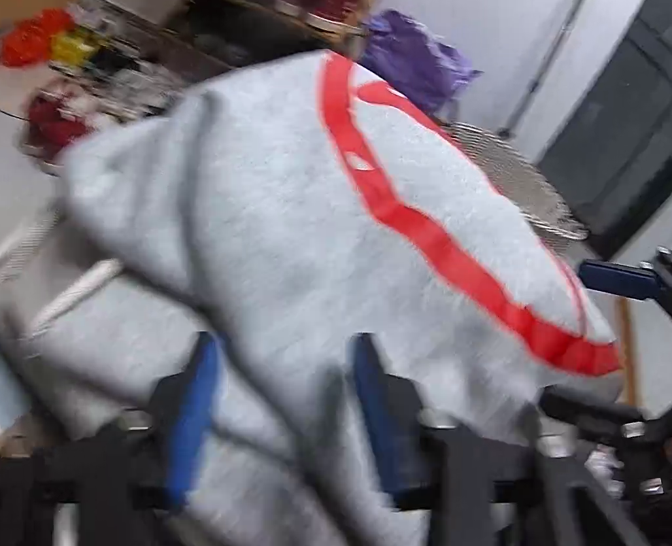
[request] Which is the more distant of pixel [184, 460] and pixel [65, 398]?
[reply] pixel [65, 398]
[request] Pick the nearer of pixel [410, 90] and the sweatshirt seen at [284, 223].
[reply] sweatshirt seen at [284, 223]
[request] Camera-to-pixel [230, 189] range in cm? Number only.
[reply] 13.5
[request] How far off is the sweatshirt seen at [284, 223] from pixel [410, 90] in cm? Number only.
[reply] 75.1
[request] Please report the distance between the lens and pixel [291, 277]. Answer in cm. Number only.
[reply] 13.4
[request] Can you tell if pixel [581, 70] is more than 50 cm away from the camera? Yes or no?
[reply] Yes.
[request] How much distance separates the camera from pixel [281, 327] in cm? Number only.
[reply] 12.6
